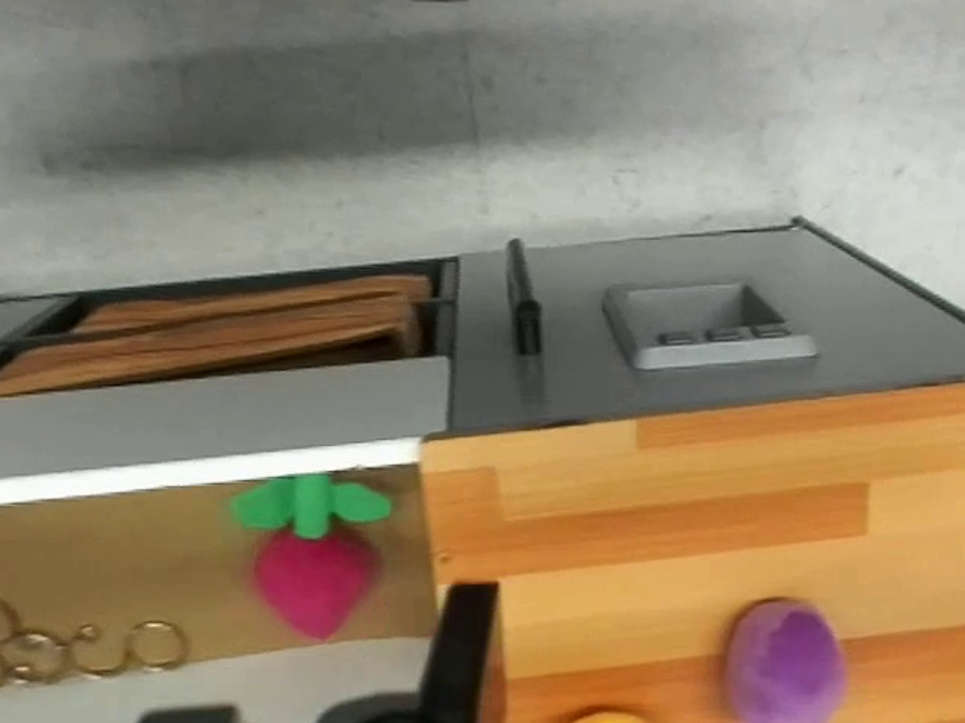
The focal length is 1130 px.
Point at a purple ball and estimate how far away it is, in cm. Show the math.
Position in the image: (785, 654)
Endpoints: (725, 669), (845, 669)
Apparent size = 845 - 725 = 120 px
Physical size ≈ 6.2 cm
Distance = focal length × physical size / apparent size = 1130 × 6.2 / 120 = 58.4 cm
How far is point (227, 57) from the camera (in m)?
1.00
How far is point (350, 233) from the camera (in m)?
1.07
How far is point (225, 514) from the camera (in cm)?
63.9
